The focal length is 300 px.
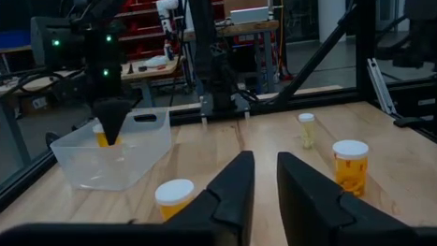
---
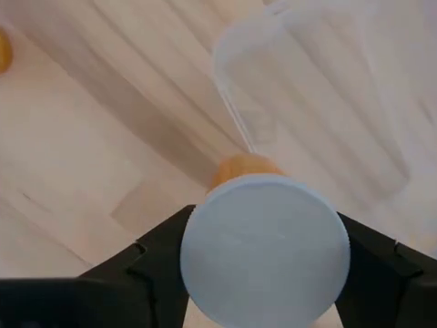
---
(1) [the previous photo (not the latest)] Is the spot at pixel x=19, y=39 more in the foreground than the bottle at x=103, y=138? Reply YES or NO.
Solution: NO
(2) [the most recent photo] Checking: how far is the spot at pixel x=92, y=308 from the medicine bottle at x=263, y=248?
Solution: Looks like 4.5cm.
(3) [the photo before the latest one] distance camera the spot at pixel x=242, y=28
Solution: 232.2cm or so.
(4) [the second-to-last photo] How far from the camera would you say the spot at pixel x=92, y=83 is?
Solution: I'd say 52.6cm.
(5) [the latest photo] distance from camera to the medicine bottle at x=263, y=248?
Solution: It's roughly 7.4cm from the lens.
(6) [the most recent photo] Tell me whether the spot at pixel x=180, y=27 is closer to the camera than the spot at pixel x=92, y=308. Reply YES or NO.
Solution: NO
